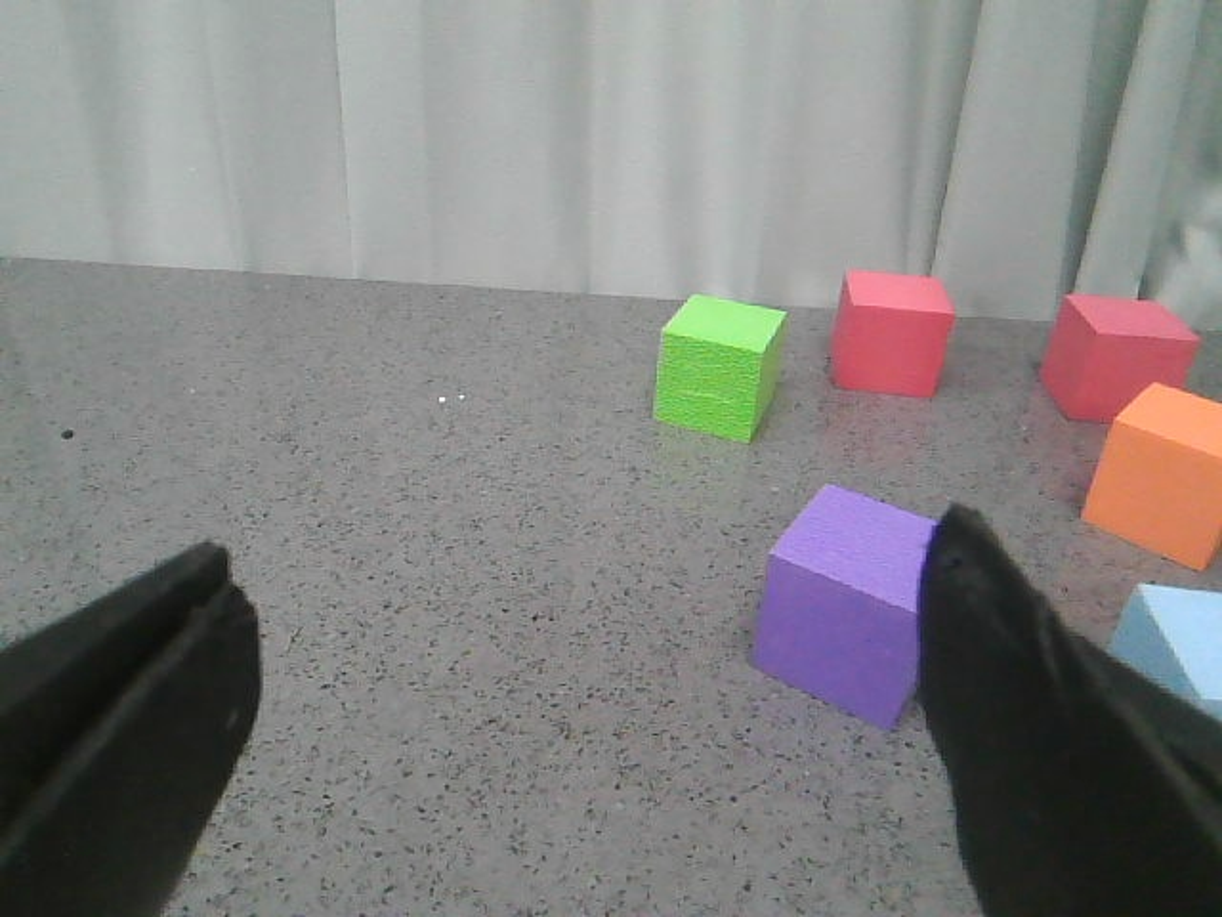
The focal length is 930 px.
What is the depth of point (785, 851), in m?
0.32
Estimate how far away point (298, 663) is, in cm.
37.9
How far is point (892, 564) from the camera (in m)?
0.36
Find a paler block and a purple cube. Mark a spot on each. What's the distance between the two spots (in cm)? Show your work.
Paler block: at (718, 362), depth ≈ 52.6 cm
Purple cube: at (837, 610), depth ≈ 35.1 cm
Difference across the image ≈ 10.6 cm
Depth difference = 52.6 - 35.1 = 17.5 cm
Straight-line distance = √(difference across the image² + depth difference²) = √(10.6² + 17.5²) = 20.5 cm
